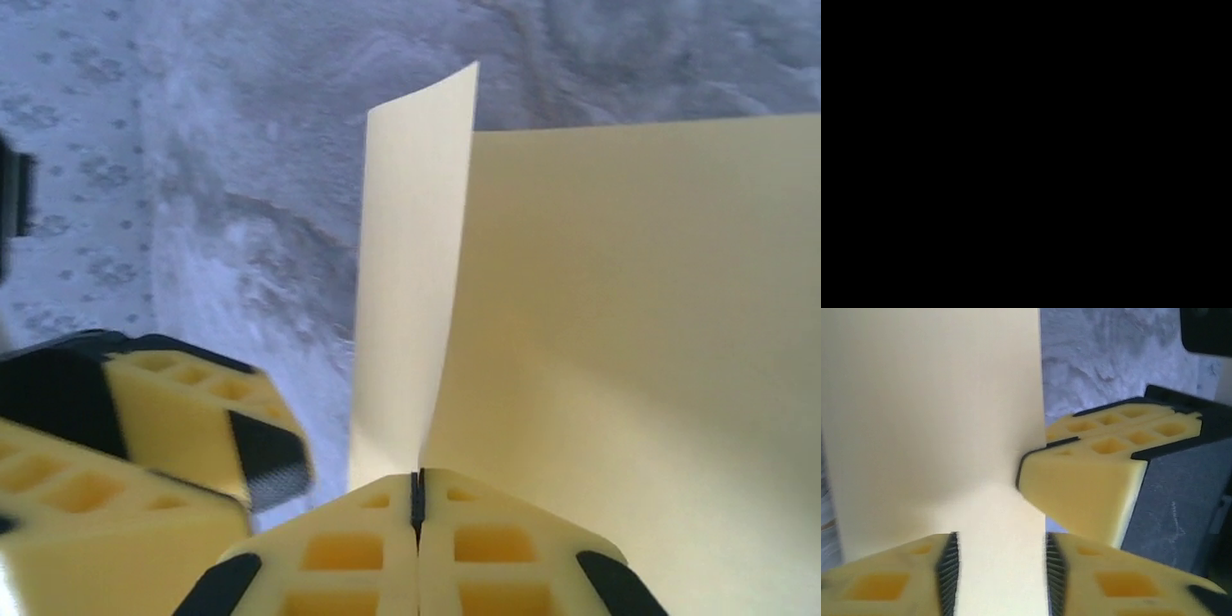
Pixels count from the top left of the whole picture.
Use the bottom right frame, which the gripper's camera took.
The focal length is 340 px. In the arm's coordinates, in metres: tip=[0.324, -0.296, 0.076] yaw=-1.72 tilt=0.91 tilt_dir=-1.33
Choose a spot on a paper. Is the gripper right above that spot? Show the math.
Paper: at (923, 371)
Where the gripper would land: (934, 522)
Gap right in the image ≈ -0.003 m
Gap up in the image ≈ 0.049 m
Image right, in the arm's axes = (cos(yaw), sin(yaw)) = (cos(-1.72), sin(-1.72)) = (-0.149, -0.989)
Image up, in the arm's axes = (-sin(yaw), cos(yaw)) = (0.989, -0.149)
Move = gap right × image right + gap up × image up = -0.003 × (-0.149, -0.989) + 0.049 × (0.989, -0.149) = (0.049, -0.004) m
Goal = tip + move = (0.324, -0.296) + (0.049, -0.004) = (0.373, -0.300) m
Length of the move = √(0.049² + (-0.004)²) = 0.049 m
Lined up (within 0.02 m)? 0.049 ≥ 0.02, so no
